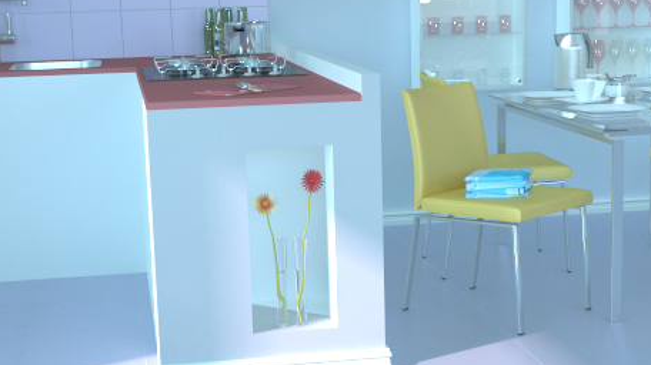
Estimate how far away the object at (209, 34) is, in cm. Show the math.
Edge pixels: (210, 7), (208, 55)
Actual span: about 18.4 cm
Span in pixels = sqrt((210 - 208)^2 + (55 - 7)^2) = 48 px
Focal length: about 1270 px
Depth = focal length * actual span / span in pixels = 1270 * 18.4 / 48 = 486.8 cm
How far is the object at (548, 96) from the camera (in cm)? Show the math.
Edge pixels: (513, 94), (574, 96)
Actual span: about 22.0 cm
Span in pixels = sqrt((574 - 513)^2 + (96 - 94)^2) = 61 px
Depth = focal length * actual span / span in pixels = 1270 * 22.0 / 61 = 458.0 cm
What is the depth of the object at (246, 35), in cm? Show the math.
Edge pixels: (222, 38), (268, 38)
Actual span: about 15.5 cm
Span in pixels = 268 - 222 = 46 px
Depth = focal length * actual span / span in pixels = 1270 * 15.5 / 46 = 427.9 cm
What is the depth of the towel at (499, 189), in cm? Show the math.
Edge pixels: (466, 190), (529, 191)
Actual span: about 19.8 cm
Span in pixels = sqrt((529 - 466)^2 + (191 - 190)^2) = 63 px
Depth = focal length * actual span / span in pixels = 1270 * 19.8 / 63 = 399.1 cm
